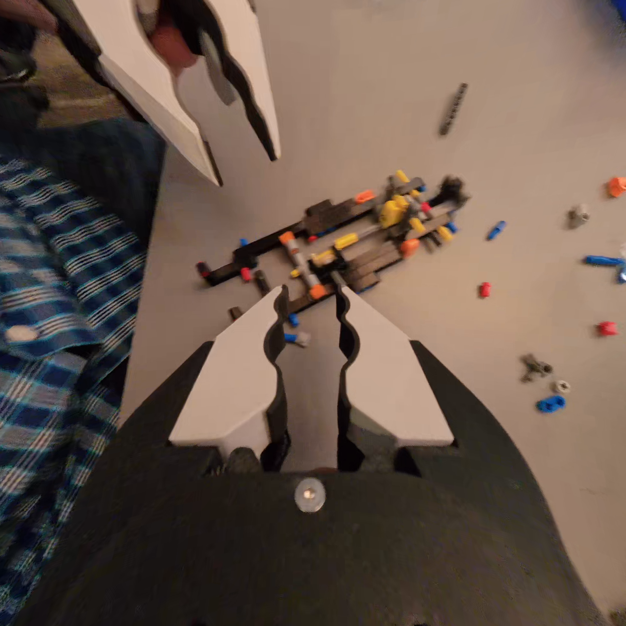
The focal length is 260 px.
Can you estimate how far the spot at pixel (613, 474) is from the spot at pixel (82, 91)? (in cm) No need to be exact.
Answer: 206 centimeters
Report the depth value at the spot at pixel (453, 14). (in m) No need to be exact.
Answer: 0.28 meters
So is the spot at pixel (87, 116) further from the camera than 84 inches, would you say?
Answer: no
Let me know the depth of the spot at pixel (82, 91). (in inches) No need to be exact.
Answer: 50 inches
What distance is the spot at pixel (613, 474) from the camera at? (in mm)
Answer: 155 millimeters
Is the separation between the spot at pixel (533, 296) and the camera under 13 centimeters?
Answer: no
